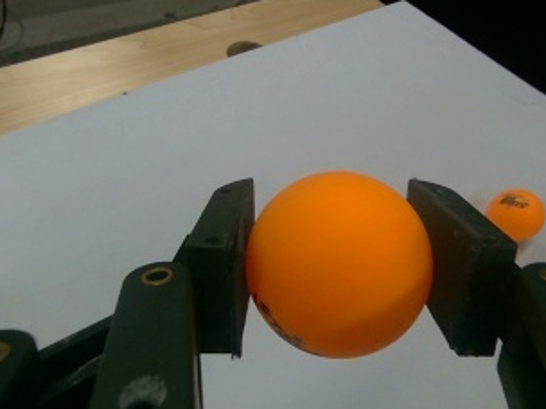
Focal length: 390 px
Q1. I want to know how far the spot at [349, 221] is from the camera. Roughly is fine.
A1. Estimated at 8 cm.

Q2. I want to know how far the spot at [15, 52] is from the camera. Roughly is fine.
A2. Estimated at 134 cm.

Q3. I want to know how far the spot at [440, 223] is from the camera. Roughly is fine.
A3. Estimated at 9 cm.

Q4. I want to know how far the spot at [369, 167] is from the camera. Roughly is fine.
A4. Estimated at 33 cm.

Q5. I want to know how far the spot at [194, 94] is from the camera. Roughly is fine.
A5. Estimated at 35 cm.

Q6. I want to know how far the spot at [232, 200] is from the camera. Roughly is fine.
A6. Estimated at 10 cm.

